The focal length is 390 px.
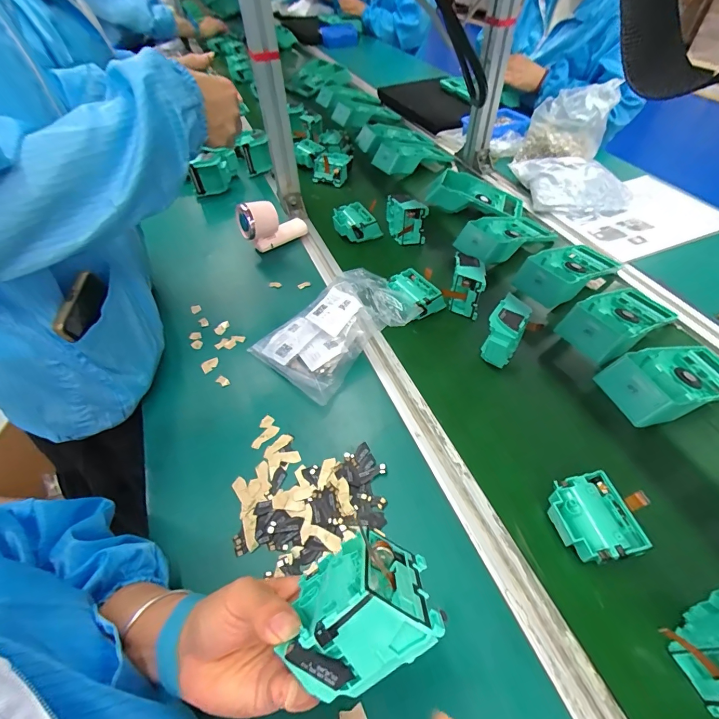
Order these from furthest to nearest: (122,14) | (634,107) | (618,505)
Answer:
(122,14)
(634,107)
(618,505)

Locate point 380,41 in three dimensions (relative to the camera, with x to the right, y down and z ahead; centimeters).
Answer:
(9.8, -147.3, 178.8)

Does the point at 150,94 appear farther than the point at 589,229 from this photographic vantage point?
No

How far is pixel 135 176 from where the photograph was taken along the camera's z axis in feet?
1.075

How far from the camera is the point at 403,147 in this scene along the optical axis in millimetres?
917

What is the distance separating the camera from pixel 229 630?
0.757ft

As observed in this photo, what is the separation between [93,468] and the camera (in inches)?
21.55

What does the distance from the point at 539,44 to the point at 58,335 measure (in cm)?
133.9

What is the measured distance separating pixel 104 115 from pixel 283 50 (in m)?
1.785

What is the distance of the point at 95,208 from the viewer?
0.320 m

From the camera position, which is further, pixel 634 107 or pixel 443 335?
pixel 634 107

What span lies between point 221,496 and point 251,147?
0.776 metres

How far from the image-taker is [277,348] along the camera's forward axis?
0.537 m

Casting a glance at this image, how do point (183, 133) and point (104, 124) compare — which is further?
point (183, 133)

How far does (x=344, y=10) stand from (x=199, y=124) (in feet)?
6.515

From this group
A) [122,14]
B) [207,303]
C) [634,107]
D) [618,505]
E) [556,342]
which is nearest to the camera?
[618,505]

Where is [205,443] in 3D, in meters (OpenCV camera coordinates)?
(-0.187, 0.102, 0.467)

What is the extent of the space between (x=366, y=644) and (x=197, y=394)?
41.1cm

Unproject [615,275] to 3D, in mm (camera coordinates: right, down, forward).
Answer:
(425, -139, 639)

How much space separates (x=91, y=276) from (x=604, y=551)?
571mm

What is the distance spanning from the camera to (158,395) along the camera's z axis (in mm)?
509

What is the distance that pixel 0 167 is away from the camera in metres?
0.253

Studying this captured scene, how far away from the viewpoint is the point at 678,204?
0.824 meters
